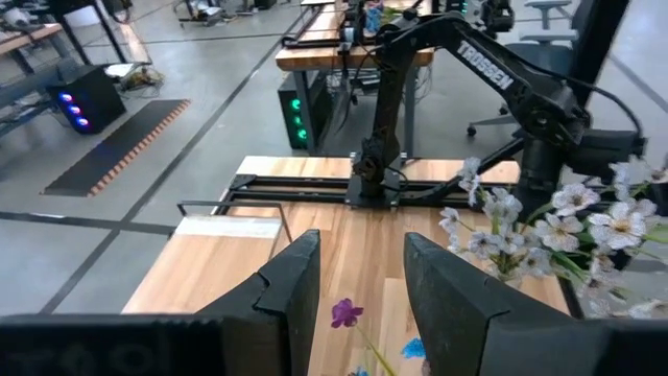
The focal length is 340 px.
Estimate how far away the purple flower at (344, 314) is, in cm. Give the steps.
Real size ≈ 3.0 cm
Edge pixels: (337, 327), (352, 302)
Size in pixels = √((352 - 337)² + (327 - 302)²) = 29 px
Depth = focal length · real size / size in pixels = 340 · 3.0 / 29 = 35.2 cm
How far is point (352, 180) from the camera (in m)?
0.860
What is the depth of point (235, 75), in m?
3.735
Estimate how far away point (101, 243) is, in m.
2.011
